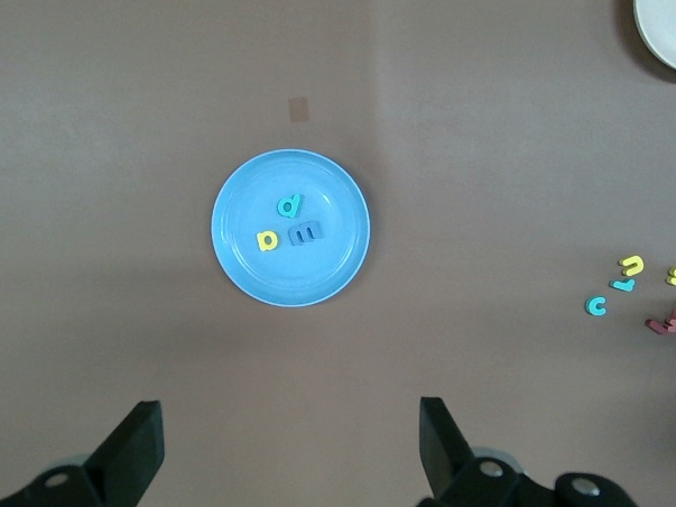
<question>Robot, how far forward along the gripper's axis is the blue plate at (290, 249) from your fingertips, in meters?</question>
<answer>0.403 m</answer>
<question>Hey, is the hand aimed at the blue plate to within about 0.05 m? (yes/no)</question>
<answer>yes</answer>
